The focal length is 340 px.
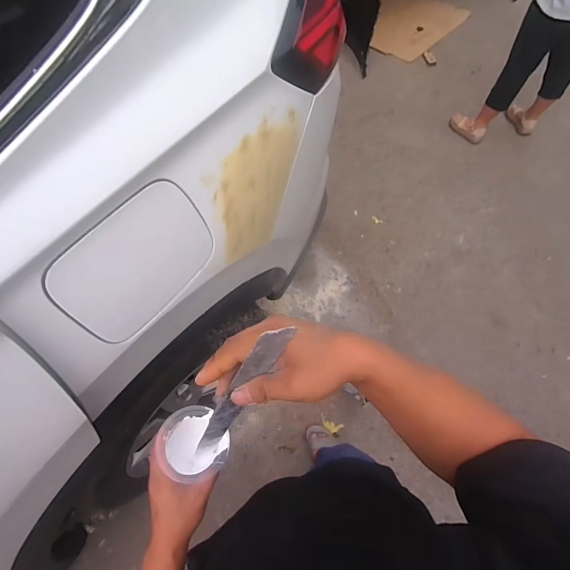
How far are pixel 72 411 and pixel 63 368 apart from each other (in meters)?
0.057

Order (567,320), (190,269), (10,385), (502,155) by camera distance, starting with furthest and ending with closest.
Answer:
(502,155), (567,320), (190,269), (10,385)

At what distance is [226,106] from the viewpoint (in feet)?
1.693

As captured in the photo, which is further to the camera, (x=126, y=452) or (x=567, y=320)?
(x=567, y=320)

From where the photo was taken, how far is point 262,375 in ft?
0.949

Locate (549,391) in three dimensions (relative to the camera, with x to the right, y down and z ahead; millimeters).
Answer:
(1095, 441, 1407)

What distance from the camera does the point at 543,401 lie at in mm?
1396

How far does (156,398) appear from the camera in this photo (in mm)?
754

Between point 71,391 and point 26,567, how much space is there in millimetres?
409

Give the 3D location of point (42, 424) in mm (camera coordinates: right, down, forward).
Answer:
(-299, 172, 418)

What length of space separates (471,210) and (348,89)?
121.1 centimetres

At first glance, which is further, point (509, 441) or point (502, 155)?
point (502, 155)

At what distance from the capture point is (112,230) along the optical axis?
0.458 metres

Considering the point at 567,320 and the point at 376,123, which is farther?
the point at 376,123

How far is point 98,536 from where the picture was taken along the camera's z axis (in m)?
1.135

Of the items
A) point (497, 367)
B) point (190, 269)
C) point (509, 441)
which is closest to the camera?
point (509, 441)

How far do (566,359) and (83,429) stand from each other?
1.845 metres

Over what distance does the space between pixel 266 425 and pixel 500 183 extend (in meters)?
1.785

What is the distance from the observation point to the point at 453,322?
1557mm

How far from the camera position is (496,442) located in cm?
31.1

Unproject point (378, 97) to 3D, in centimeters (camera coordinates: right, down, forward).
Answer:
(64.1, -129.1, 233.8)

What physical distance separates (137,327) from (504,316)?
4.978ft

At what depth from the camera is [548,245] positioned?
5.669ft
